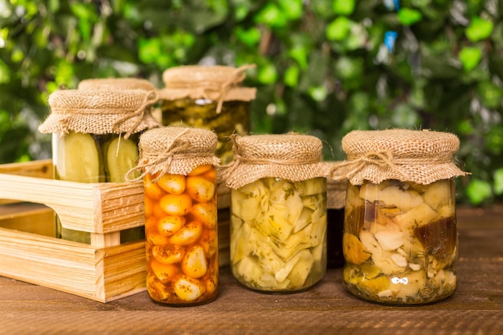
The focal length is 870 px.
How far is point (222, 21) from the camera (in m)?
1.17
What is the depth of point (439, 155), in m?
0.74
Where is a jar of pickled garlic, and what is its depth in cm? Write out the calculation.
Location: (180, 214)
Endpoints: (177, 127), (183, 305)
Size in the image = √((183 - 177)² + (305 - 127)²) = 178 px
Physical size ≈ 15.3 cm
Distance from the camera = focal length · physical size / size in the image = 870 · 15.3 / 178 = 74.8 cm
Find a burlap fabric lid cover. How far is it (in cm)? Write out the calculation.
Location: (399, 157)
Endpoints: (333, 169), (454, 153)
Size in the image = √((454 - 333)² + (169 - 153)²) = 122 px
Physical size ≈ 10.3 cm
Distance from the camera = focal length · physical size / size in the image = 870 · 10.3 / 122 = 73.5 cm
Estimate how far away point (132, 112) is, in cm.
80.6
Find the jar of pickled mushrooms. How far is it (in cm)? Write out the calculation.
Location: (400, 216)
Endpoints: (398, 129), (402, 304)
Size in the image = √((402 - 398)² + (304 - 129)²) = 175 px
Physical size ≈ 15.0 cm
Distance from the camera = focal length · physical size / size in the image = 870 · 15.0 / 175 = 74.6 cm
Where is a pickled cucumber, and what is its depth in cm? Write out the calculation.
Location: (78, 158)
Endpoints: (70, 132), (85, 181)
Size in the image = √((85 - 70)² + (181 - 132)²) = 51 px
Physical size ≈ 4.7 cm
Distance from the camera = focal length · physical size / size in the image = 870 · 4.7 / 51 = 80.2 cm
